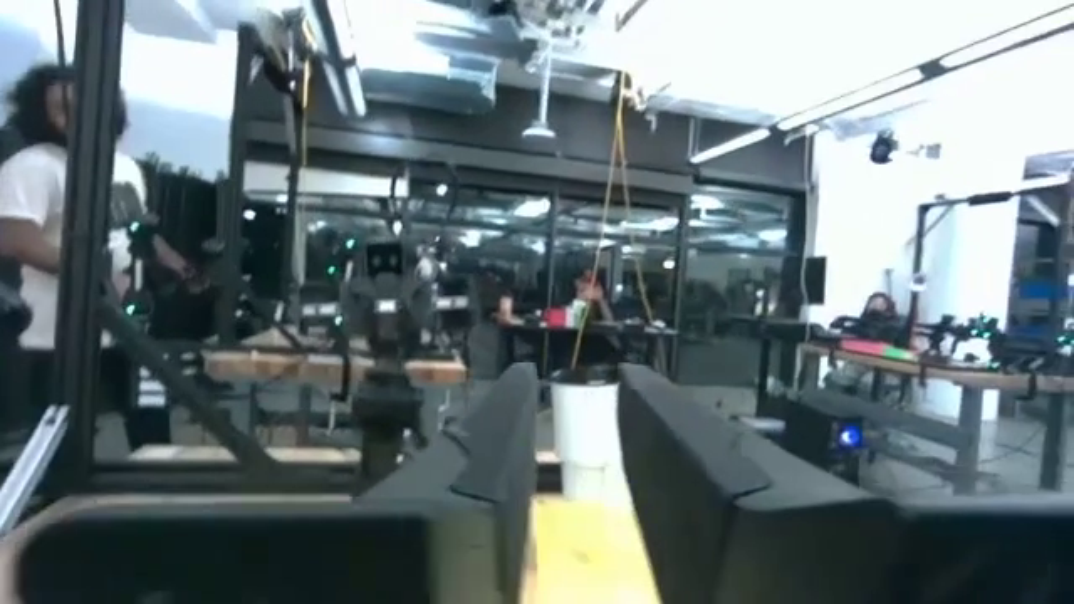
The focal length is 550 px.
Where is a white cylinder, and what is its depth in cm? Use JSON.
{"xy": [583, 403], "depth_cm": 59.5}
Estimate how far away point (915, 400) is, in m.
3.182
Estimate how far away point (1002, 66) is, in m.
3.641
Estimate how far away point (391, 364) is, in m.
0.732
